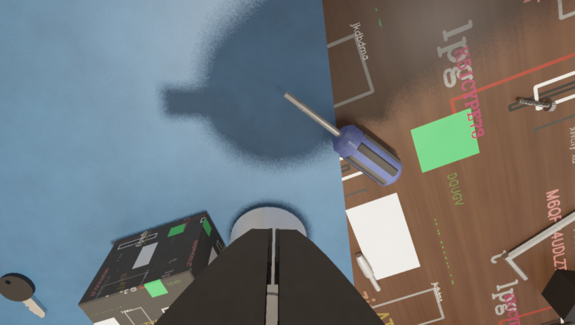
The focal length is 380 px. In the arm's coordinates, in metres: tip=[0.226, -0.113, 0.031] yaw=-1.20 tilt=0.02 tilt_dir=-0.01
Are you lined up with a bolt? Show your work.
Bolt: at (545, 105)
Where the gripper would land: (275, 121)
Gap right in the image: about 0.162 m
Gap up in the image: about 0.017 m
Image right, in the arm's axes = (cos(yaw), sin(yaw)) = (cos(-1.20), sin(-1.20)) = (0.362, -0.932)
Image up, in the arm's axes = (-sin(yaw), cos(yaw)) = (0.932, 0.362)
Move = gap right * image right + gap up * image up = 0.162 * (0.362, -0.932) + 0.017 * (0.932, 0.362) = (0.074, -0.145) m
Goal = tip + move = (0.226, -0.113) + (0.074, -0.145) = (0.300, -0.258) m
Distance to move = sqrt(0.074^2 + (-0.145)^2) = 0.163 m
Lined up (within 0.02 m)? 0.163 >= 0.02, so no
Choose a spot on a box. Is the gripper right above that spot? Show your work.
Box: at (150, 271)
Where the gripper would land: (275, 121)
Gap right in the image: about -0.071 m
Gap up in the image: about -0.077 m
Image right, in the arm's axes = (cos(yaw), sin(yaw)) = (cos(-1.20), sin(-1.20)) = (0.362, -0.932)
Image up, in the arm's axes = (-sin(yaw), cos(yaw)) = (0.932, 0.362)
Move = gap right * image right + gap up * image up = -0.071 * (0.362, -0.932) + (-0.077) * (0.932, 0.362) = (-0.097, 0.038) m
Goal = tip + move = (0.226, -0.113) + (-0.097, 0.038) = (0.129, -0.075) m
Distance to move = sqrt((-0.097)^2 + 0.038^2) = 0.104 m
Lined up (within 0.02 m)? 0.104 >= 0.02, so no
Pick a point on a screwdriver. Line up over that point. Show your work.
Screwdriver: at (358, 148)
Where the gripper would land: (275, 121)
Gap right in the image: about 0.048 m
Gap up in the image: about -0.008 m
Image right, in the arm's axes = (cos(yaw), sin(yaw)) = (cos(-1.20), sin(-1.20)) = (0.362, -0.932)
Image up, in the arm's axes = (-sin(yaw), cos(yaw)) = (0.932, 0.362)
Move = gap right * image right + gap up * image up = 0.048 * (0.362, -0.932) + (-0.008) * (0.932, 0.362) = (0.010, -0.048) m
Goal = tip + move = (0.226, -0.113) + (0.010, -0.048) = (0.236, -0.161) m
Distance to move = sqrt(0.010^2 + (-0.048)^2) = 0.049 m
Lined up before the move (within 0.02 m)? 0.049 >= 0.02, so no
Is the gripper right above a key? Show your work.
Key: at (21, 292)
Where the gripper would land: (275, 121)
Gap right in the image: about -0.186 m
Gap up in the image: about -0.139 m
Image right, in the arm's axes = (cos(yaw), sin(yaw)) = (cos(-1.20), sin(-1.20)) = (0.362, -0.932)
Image up, in the arm's axes = (-sin(yaw), cos(yaw)) = (0.932, 0.362)
Move = gap right * image right + gap up * image up = -0.186 * (0.362, -0.932) + (-0.139) * (0.932, 0.362) = (-0.197, 0.123) m
Goal = tip + move = (0.226, -0.113) + (-0.197, 0.123) = (0.029, 0.010) m
Distance to move = sqrt((-0.197)^2 + 0.123^2) = 0.232 m
Lined up (within 0.02 m)? 0.232 >= 0.02, so no
